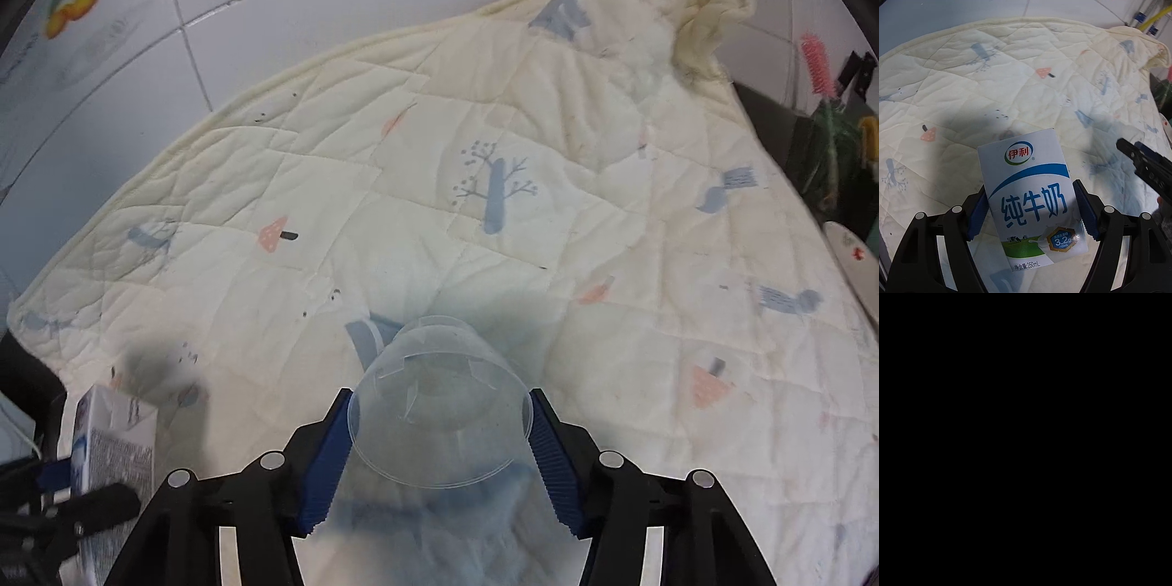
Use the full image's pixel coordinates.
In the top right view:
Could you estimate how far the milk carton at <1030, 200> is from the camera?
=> 8.8 cm
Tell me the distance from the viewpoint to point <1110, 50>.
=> 22.3 cm
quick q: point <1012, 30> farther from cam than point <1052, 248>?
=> yes
